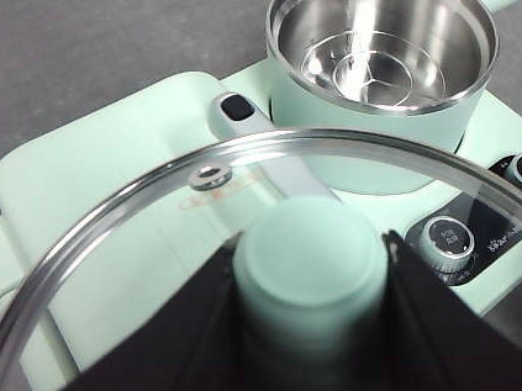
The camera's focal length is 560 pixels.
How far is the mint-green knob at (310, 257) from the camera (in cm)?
10.8
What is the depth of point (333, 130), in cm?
19.0
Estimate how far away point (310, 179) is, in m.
0.270
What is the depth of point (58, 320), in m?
0.304
